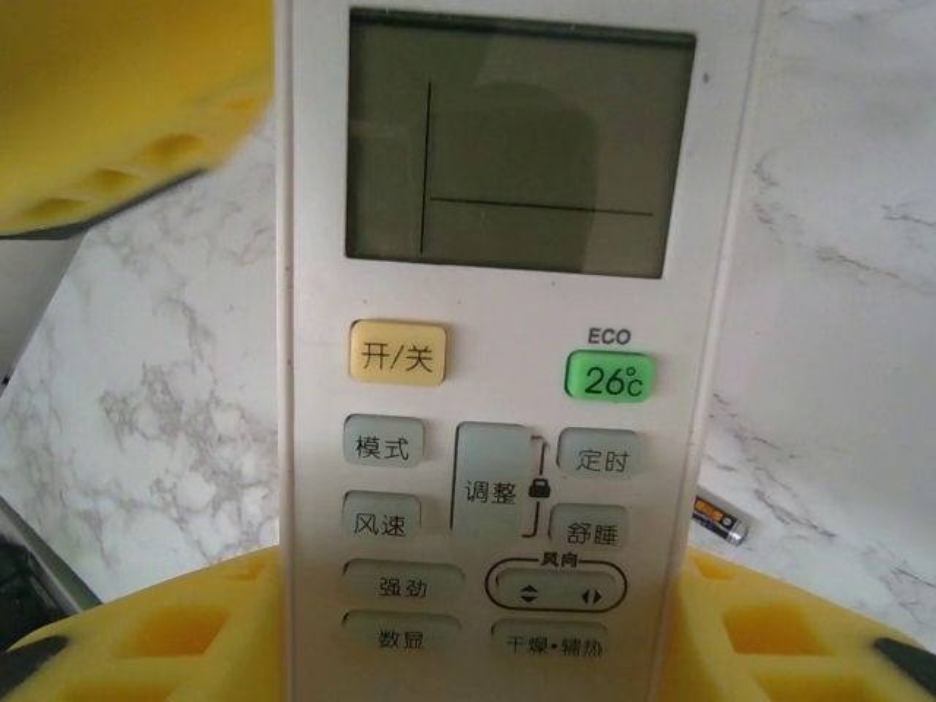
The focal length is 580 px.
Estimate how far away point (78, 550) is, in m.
0.412
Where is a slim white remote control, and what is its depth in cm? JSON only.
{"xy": [508, 189], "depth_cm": 6.6}
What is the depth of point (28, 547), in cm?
44.3
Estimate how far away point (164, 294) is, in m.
0.465
